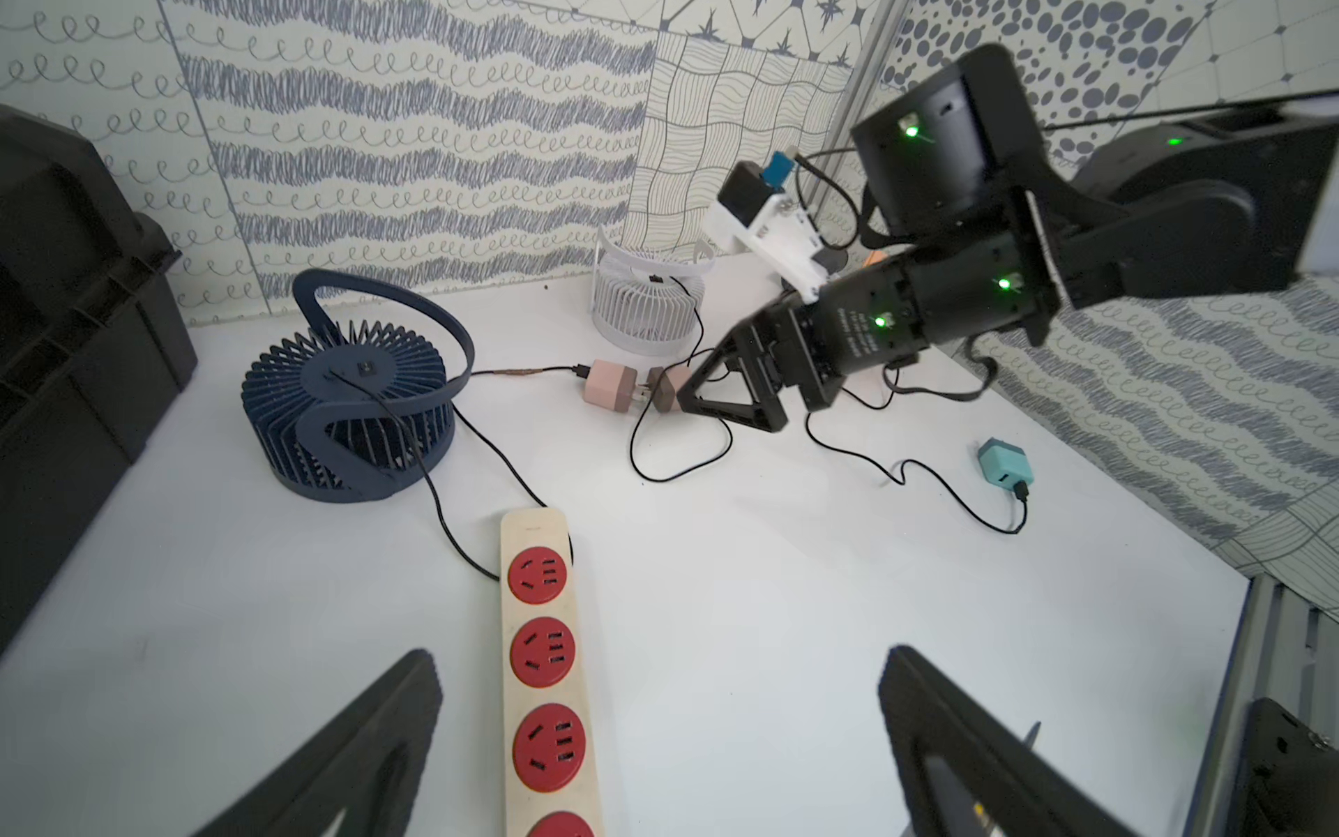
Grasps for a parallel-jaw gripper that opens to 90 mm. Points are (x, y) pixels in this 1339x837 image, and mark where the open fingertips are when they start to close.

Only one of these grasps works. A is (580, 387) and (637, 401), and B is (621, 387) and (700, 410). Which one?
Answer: A

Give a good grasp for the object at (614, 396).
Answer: [[583, 372], [637, 416]]

